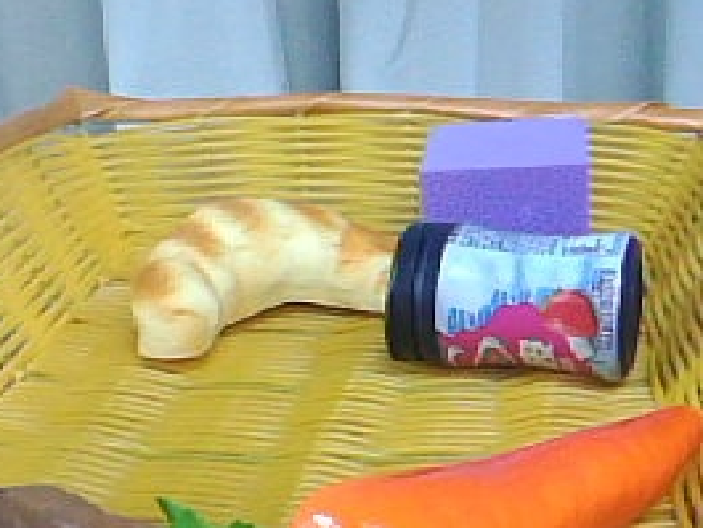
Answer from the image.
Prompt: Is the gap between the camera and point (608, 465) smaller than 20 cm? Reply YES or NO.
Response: NO

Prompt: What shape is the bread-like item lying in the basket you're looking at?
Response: A curved crescent

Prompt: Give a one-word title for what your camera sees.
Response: Basket

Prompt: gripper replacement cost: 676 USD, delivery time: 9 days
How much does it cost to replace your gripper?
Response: 676 USD

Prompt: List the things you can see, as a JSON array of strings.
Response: ["yellow woven basket", "croissant", "purple block", "container with a dark lid and fruit label", "carrot", "brown object at the edge", "green leafy piece", "light blue curtain"]

